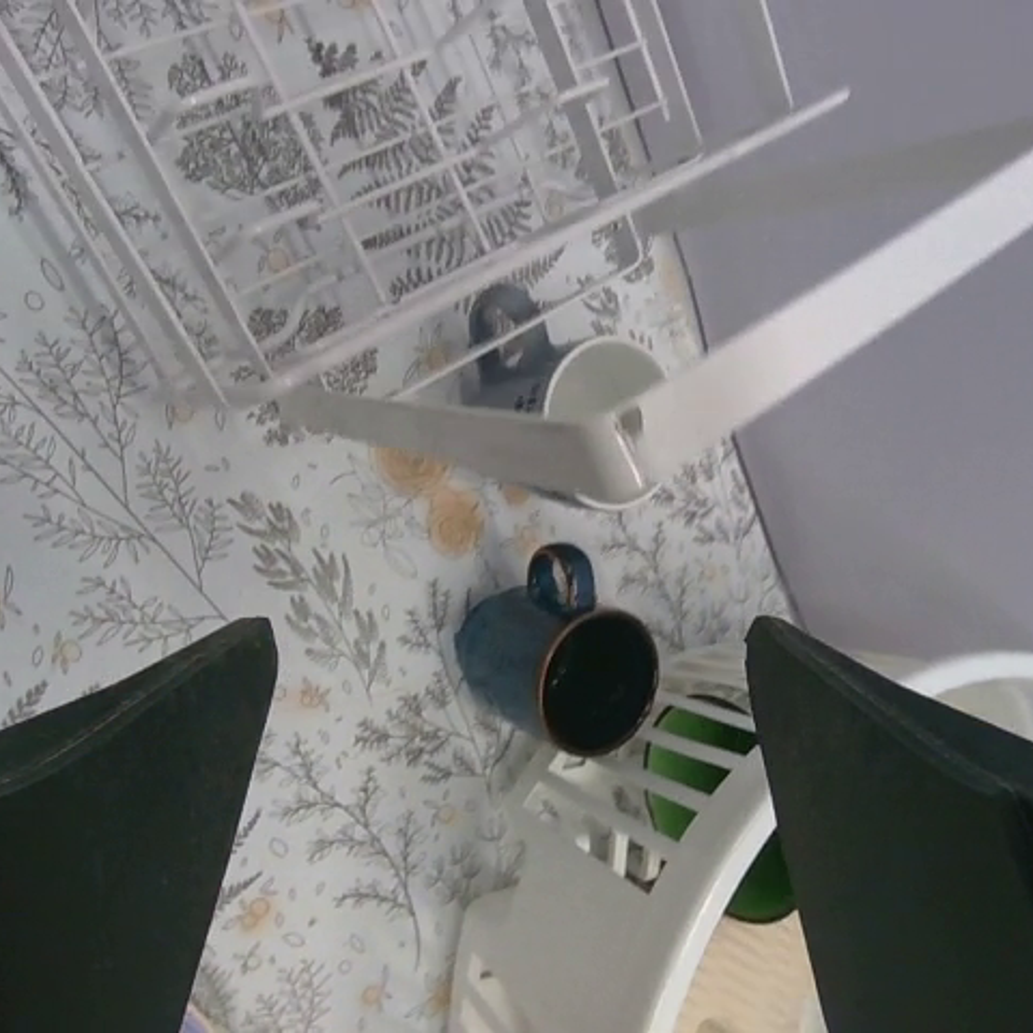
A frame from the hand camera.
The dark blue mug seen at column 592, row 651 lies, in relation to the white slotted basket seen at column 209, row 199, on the right side of it in the image.
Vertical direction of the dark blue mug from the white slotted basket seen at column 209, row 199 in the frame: down
